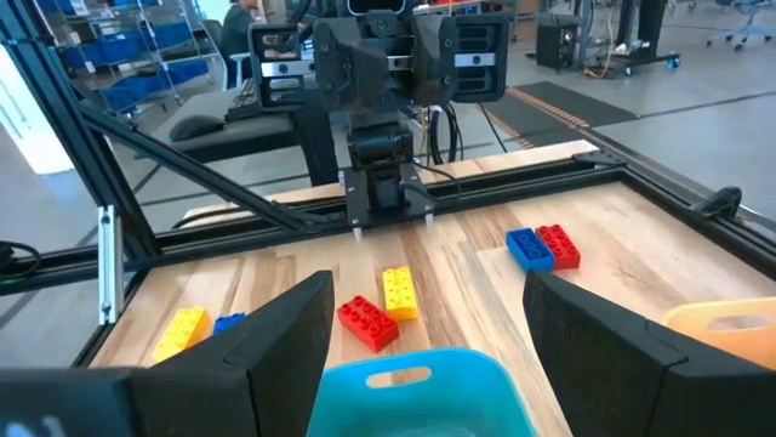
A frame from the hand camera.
The distance between the lens and the orange bin at (x=694, y=319) is 0.286 meters.
The blue block at (x=531, y=254) is located 0.379 meters from the end effector's fingertips.
In the tool frame, the teal bin at (x=458, y=404) is offset from the fingertips by 0.039 meters to the right, 0.179 meters down and 0.130 meters forward.
Along the gripper's pointing direction, the red block at (x=367, y=322) lies ahead of the fingertips by 0.235 meters.
From the hand's current position, the orange bin at (x=694, y=319) is to the right.
